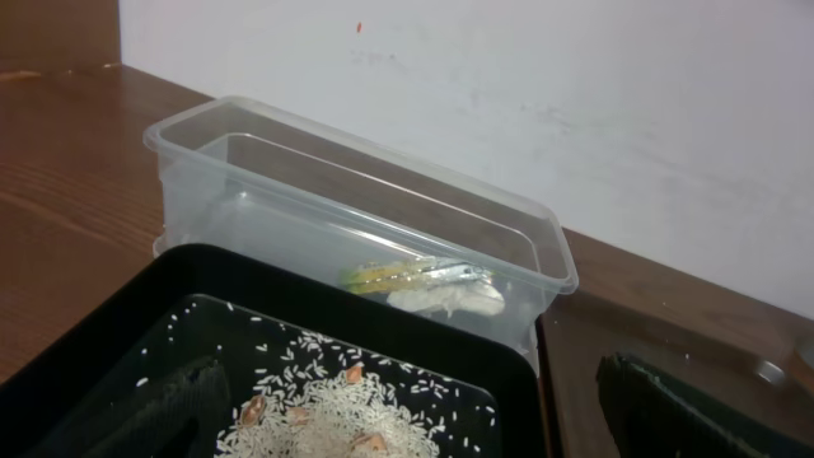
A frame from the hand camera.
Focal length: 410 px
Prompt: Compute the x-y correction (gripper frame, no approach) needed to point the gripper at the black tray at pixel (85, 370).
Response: The in-plane displacement from the gripper axis to the black tray at pixel (85, 370) amounts to 6.7 inches to the left and 3.5 inches down.

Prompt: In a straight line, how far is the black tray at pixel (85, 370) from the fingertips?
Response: From the end effector fingertips to the black tray it is 8.4 inches.

